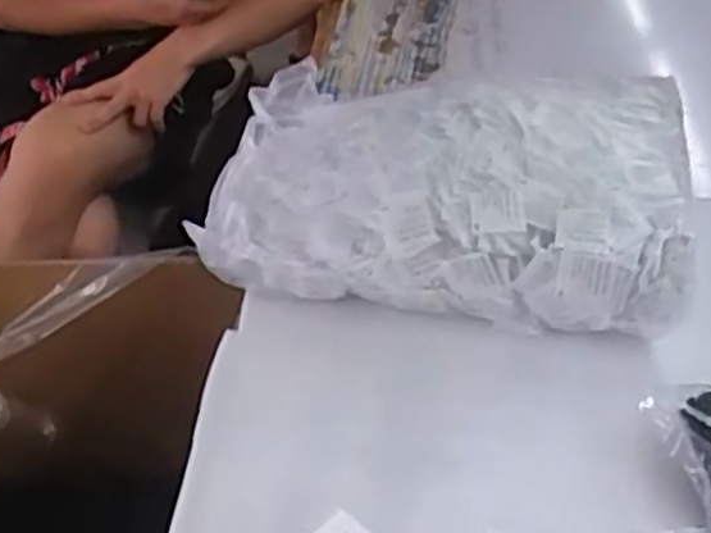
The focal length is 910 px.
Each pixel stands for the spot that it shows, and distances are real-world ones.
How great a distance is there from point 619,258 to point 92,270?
69.3 cm

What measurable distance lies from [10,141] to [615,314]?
1036mm

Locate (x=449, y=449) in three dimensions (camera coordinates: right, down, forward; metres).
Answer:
(0.066, 0.129, 0.644)

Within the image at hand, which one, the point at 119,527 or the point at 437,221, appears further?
the point at 119,527

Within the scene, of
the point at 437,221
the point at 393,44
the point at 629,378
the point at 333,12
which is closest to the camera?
the point at 629,378

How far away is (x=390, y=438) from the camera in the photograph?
66.2 cm

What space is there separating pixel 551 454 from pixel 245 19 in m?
0.846

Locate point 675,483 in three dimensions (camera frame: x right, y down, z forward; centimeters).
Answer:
(20.6, 14.0, 58.5)

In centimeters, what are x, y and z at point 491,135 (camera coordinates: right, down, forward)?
(11.2, -10.8, 75.3)

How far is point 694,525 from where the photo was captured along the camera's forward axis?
57.4 cm

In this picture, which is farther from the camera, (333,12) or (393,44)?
(333,12)

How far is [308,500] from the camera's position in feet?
2.211

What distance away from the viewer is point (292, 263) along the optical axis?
2.475 ft

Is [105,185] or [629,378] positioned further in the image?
[105,185]

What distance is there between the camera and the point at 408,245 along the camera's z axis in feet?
2.370

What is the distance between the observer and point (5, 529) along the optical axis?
1.344 meters

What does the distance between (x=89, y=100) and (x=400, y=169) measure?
2.280ft

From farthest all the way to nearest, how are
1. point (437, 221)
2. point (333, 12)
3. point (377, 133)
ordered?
point (333, 12) > point (377, 133) > point (437, 221)

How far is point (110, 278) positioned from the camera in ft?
3.675

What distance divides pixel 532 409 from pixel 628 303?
113 mm

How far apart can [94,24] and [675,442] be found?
42.09 inches

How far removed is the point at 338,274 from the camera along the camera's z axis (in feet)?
2.449

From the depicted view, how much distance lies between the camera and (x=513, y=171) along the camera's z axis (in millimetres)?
738
